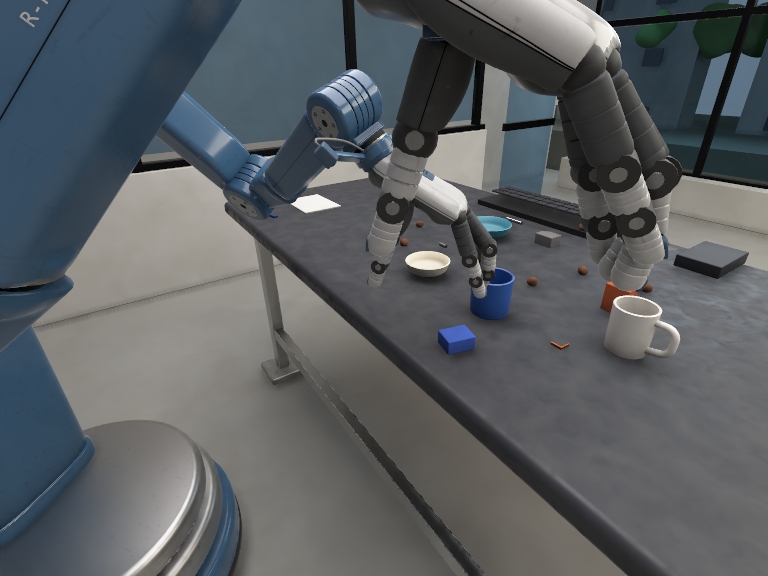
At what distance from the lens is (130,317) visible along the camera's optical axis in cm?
223.7

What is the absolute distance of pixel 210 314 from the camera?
2.248 metres

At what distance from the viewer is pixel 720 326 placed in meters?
0.737

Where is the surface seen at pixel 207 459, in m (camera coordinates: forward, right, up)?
(1.130, -0.476, -0.463)

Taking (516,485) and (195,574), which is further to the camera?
(516,485)

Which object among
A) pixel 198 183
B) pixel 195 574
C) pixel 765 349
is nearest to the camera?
pixel 765 349

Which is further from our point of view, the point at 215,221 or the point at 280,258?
the point at 215,221

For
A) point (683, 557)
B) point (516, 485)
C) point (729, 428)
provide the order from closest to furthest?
point (683, 557) → point (729, 428) → point (516, 485)

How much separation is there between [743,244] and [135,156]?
3.811 m

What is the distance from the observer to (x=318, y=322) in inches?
84.87

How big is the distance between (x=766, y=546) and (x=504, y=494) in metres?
0.948

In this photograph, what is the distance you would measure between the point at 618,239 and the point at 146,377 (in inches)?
77.27

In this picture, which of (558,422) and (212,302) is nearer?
(558,422)

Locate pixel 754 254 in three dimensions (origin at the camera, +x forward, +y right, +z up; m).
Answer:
(2.796, 2.472, 0.224)

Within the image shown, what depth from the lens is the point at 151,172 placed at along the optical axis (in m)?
2.185

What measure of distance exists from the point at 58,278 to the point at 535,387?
0.567 metres

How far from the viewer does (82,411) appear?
1.621 meters

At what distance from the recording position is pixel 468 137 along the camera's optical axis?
10.759 feet

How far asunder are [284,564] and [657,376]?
101.9 centimetres

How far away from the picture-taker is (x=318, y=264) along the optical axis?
3.295 feet

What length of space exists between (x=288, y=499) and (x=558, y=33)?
1.376 m

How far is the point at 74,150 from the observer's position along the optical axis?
202mm

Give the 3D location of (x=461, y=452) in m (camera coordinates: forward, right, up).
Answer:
(1.414, 0.261, -0.555)
